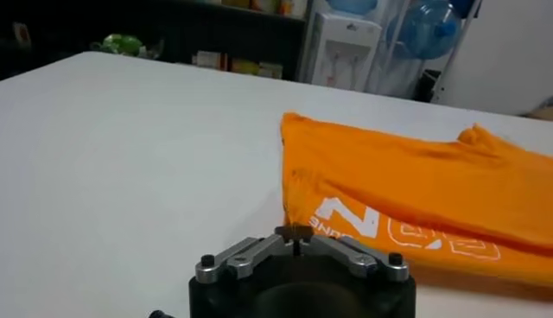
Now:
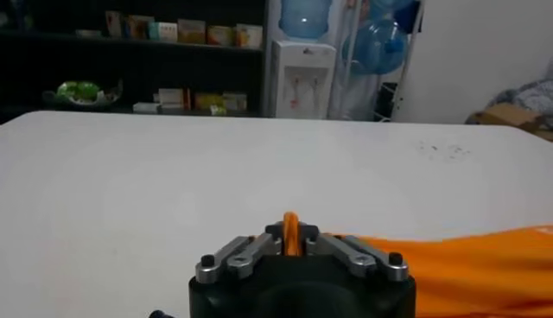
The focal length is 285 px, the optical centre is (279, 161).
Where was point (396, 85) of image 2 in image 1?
[439, 73]
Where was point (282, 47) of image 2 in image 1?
[326, 20]
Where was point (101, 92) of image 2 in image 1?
[143, 48]
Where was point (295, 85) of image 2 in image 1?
[335, 60]
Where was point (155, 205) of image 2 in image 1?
[199, 144]
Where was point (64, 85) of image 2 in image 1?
[110, 37]
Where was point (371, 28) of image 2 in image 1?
[423, 8]
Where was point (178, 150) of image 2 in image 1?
[220, 101]
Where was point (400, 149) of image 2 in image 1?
[440, 129]
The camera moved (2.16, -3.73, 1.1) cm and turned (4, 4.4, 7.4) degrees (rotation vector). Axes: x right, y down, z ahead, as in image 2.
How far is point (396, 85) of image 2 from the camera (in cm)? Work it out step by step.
In image 1: (439, 73)
Lens distortion: small
Without the rotation = (439, 73) rotated by (-4, -4.4, -7.4) degrees = (398, 80)
Shift in y = 80 - 85 = -5 px, too small to triangulate
Depth: about 187.6 cm
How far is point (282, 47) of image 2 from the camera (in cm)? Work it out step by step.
In image 1: (326, 20)
Lens distortion: small
Without the rotation = (326, 20) rotated by (-4, -4.4, -7.4) degrees = (286, 42)
Shift in y = 42 - 47 = -5 px, too small to triangulate
Depth: about 142.3 cm
